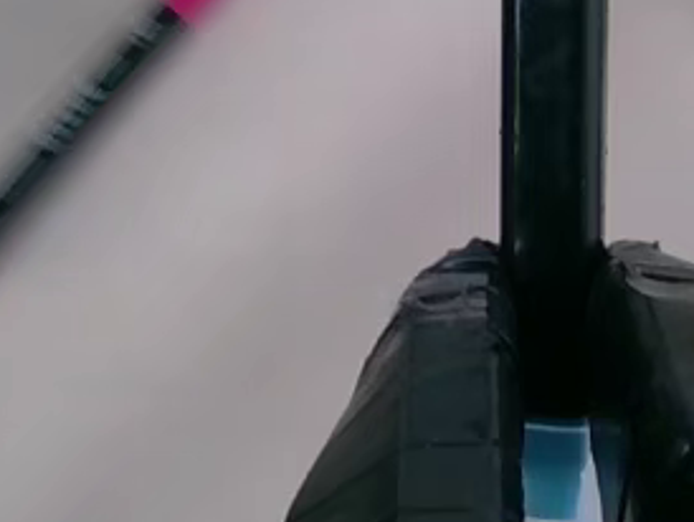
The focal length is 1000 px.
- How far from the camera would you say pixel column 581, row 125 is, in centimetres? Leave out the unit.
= 9
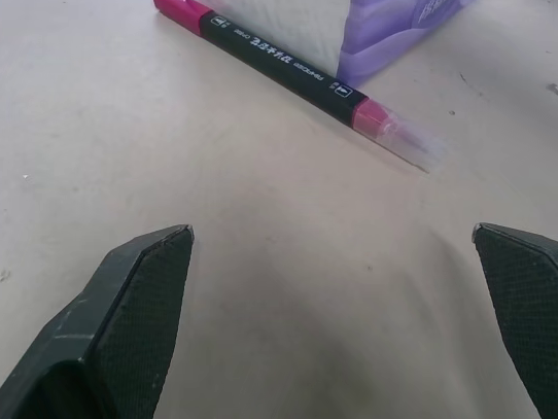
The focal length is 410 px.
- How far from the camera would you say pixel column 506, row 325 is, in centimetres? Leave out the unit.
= 8
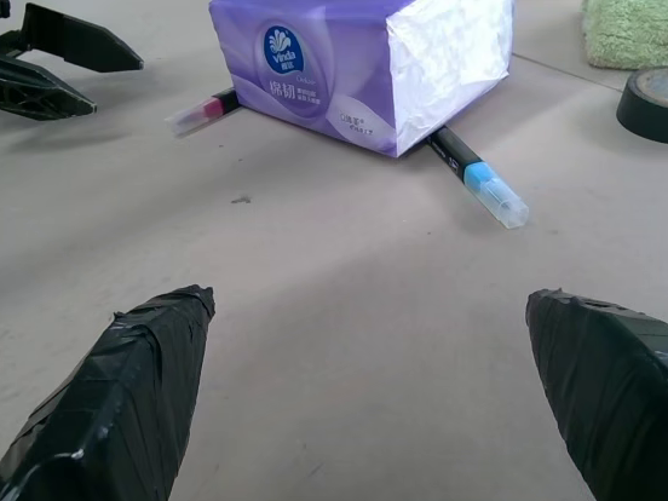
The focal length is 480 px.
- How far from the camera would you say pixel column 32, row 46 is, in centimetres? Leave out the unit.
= 30
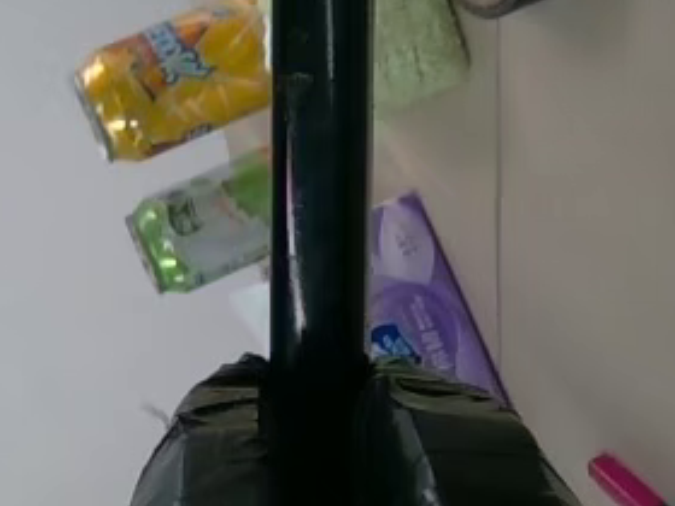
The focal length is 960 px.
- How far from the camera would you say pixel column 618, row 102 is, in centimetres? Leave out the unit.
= 25
